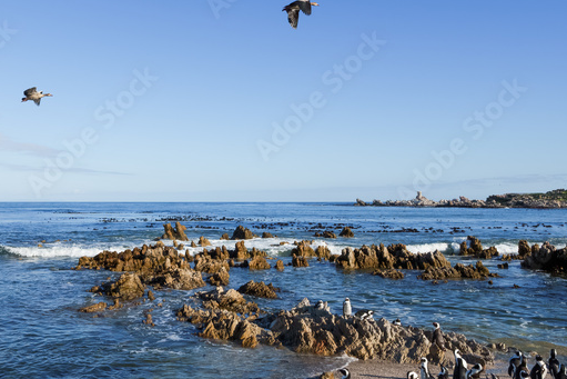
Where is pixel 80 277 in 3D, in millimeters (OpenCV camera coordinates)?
(-11729, 5089, 29442)

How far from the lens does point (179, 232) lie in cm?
5004

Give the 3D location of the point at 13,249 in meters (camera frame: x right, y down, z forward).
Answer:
(-22.31, 5.11, 41.23)

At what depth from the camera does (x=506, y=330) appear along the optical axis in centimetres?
2085

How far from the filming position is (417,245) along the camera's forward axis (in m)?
54.7

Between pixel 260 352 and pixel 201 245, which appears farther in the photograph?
pixel 201 245

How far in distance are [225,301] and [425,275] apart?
54.6 feet

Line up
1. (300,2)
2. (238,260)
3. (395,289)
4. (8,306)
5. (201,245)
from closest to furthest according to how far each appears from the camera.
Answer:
1. (300,2)
2. (8,306)
3. (395,289)
4. (238,260)
5. (201,245)

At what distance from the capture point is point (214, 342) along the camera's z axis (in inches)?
674

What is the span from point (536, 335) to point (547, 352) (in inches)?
100.0

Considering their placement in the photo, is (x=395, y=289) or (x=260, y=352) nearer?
(x=260, y=352)

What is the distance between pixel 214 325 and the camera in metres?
17.9

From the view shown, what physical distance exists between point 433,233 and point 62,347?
59065mm

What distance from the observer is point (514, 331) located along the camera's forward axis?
68.1 feet

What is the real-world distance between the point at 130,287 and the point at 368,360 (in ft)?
40.4

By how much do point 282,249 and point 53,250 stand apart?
64.8ft

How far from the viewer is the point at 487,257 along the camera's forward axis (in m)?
45.2

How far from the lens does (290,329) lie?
1728 centimetres

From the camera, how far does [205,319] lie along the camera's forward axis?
61.9ft

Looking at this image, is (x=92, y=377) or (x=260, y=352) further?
(x=260, y=352)

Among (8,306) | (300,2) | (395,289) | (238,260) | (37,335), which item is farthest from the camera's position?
(238,260)

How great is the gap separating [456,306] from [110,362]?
1618cm

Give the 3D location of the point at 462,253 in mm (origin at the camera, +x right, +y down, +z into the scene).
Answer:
(13989, 5025, 46772)
